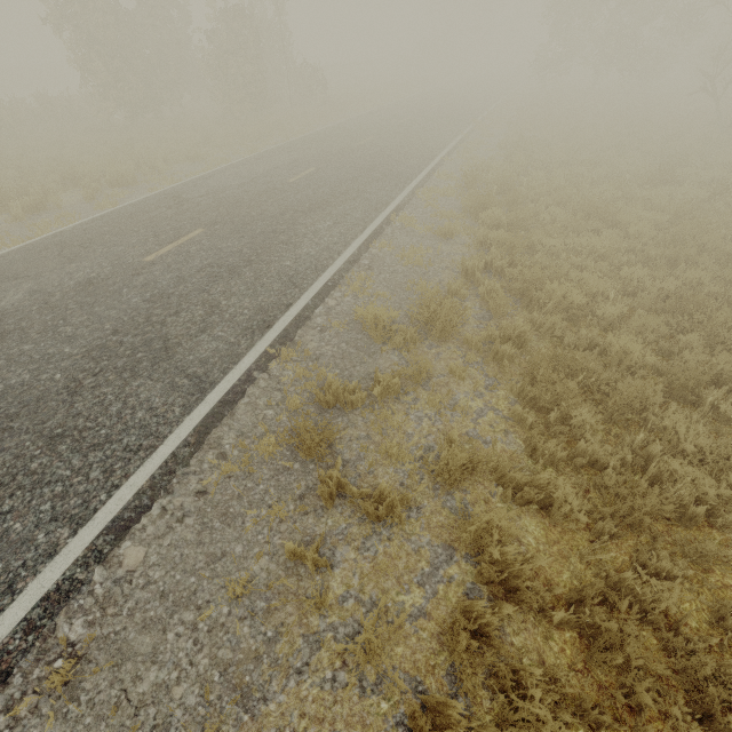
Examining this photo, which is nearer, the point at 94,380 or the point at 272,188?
the point at 94,380

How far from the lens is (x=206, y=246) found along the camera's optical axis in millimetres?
7938

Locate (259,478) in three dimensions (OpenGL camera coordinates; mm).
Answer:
(-1176, -1238, -4023)

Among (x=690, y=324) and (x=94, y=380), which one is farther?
(x=690, y=324)

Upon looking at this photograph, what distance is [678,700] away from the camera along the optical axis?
8.34ft

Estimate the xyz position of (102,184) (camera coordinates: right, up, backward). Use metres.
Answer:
(-8.95, 6.15, -12.42)

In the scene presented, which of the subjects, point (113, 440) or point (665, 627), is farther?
point (113, 440)

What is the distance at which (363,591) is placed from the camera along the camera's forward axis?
319 centimetres

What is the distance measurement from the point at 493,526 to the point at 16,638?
13.1 feet

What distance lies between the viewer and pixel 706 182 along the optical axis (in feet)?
36.9

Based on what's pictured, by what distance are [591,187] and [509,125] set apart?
11277mm

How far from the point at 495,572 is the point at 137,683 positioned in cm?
298

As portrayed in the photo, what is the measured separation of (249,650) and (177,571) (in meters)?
0.98

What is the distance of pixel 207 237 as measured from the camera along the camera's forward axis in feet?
27.2

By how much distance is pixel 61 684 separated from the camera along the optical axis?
8.85ft

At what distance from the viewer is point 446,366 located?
17.6ft

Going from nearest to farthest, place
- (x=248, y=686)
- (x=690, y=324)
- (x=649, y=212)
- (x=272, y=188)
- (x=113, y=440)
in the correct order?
1. (x=248, y=686)
2. (x=113, y=440)
3. (x=690, y=324)
4. (x=649, y=212)
5. (x=272, y=188)

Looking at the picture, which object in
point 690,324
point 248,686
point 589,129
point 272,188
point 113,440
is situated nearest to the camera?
point 248,686

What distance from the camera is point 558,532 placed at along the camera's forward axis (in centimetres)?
373

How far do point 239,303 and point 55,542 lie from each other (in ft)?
13.3

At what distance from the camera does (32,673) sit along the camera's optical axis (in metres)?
2.78

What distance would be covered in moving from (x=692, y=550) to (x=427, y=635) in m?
2.62

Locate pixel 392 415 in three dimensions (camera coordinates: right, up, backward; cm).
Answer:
(34, -64, -468)
